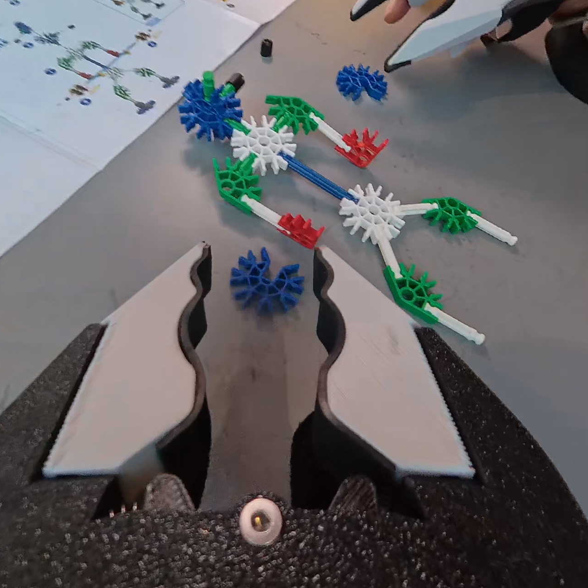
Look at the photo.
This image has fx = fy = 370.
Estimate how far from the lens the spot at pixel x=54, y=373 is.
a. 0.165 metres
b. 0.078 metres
b
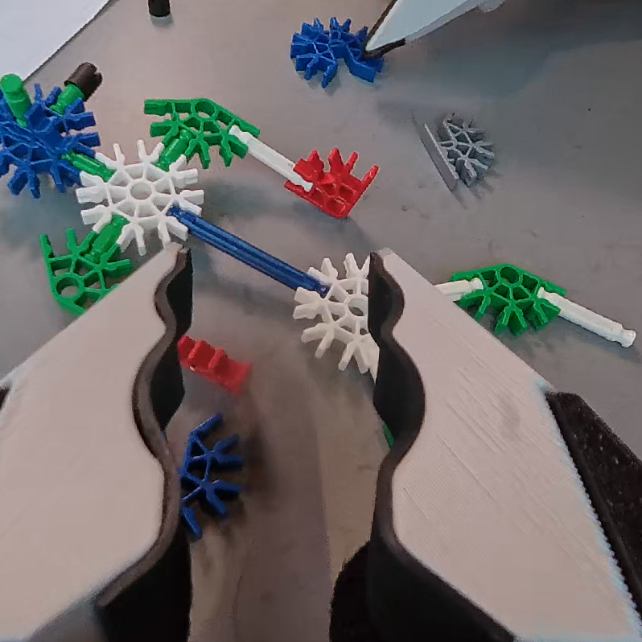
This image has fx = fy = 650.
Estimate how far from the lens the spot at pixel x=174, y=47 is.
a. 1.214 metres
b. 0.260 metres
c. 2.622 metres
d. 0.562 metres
b
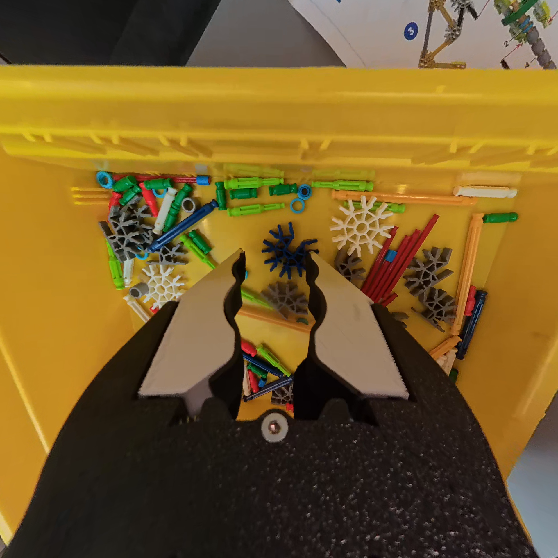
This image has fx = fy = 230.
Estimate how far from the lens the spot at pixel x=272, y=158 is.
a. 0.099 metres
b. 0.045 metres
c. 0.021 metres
a
